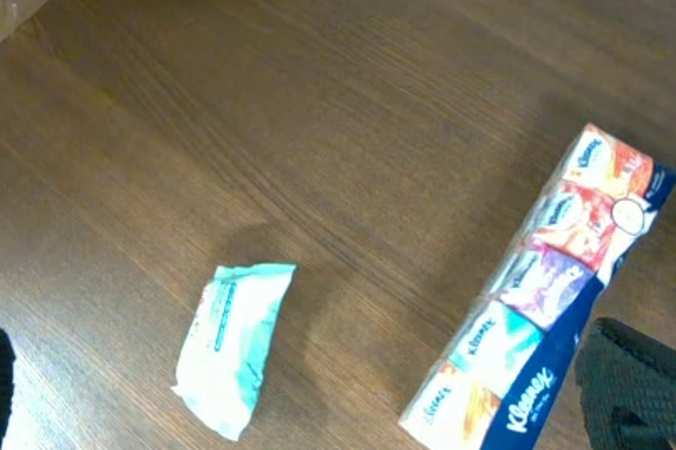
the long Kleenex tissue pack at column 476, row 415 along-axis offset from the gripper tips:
0.17 meters
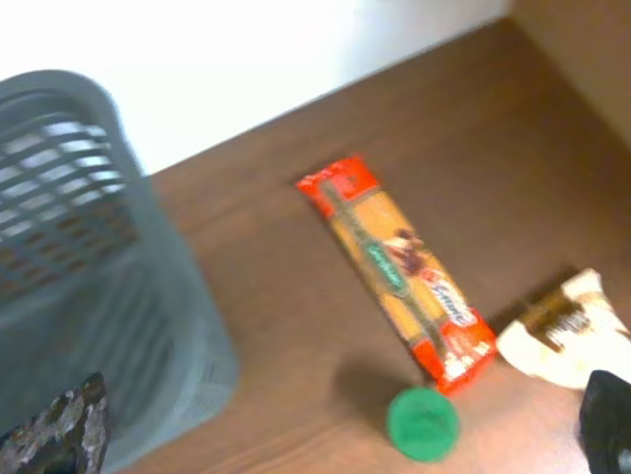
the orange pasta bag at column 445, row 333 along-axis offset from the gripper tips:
0.34 meters
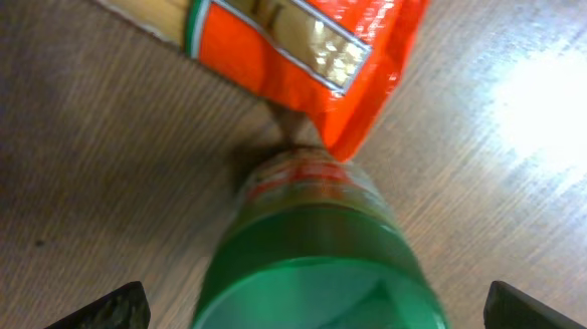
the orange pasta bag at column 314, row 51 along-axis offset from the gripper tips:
0.03 meters
